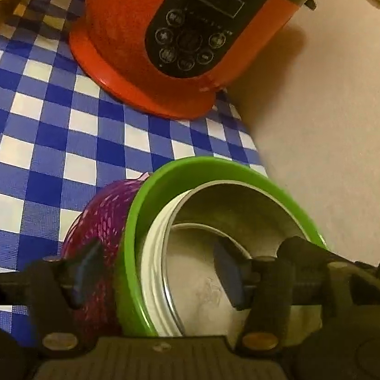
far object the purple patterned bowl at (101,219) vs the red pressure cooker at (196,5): The red pressure cooker.
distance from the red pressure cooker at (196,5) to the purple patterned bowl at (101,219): 19 cm.
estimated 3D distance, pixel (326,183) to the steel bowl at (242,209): 19 cm.
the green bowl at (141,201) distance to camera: 15 cm.
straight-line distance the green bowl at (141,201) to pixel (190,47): 19 cm.
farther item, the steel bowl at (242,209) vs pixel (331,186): Pixel (331,186).
